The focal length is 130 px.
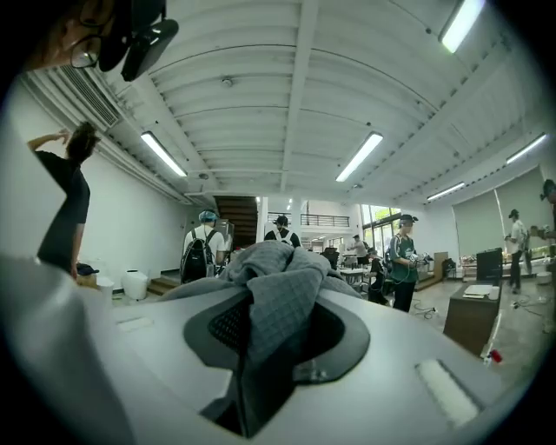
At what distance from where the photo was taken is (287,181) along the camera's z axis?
9.946 feet

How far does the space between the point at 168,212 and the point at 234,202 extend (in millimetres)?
2025

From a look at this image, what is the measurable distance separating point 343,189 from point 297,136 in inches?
81.88

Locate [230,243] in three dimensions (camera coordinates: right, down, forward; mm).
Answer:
(-1277, 657, 3251)

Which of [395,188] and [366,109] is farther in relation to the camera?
[395,188]

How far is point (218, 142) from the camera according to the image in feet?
5.98

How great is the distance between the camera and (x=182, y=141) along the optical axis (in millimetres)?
1591

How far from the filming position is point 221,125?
1.52 meters

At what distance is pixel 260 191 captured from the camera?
3.16 m

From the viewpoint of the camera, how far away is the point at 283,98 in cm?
117.3

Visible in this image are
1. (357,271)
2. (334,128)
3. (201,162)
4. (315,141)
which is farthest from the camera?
(357,271)

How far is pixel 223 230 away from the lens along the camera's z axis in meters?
3.21

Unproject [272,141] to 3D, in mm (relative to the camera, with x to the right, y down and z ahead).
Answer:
(-113, -1202, 1853)

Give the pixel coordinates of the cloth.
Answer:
[279,279]

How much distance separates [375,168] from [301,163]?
1.52 meters

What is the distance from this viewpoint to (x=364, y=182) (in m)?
2.60

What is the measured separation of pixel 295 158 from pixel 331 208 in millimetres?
3328

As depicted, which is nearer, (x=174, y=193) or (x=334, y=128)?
(x=334, y=128)
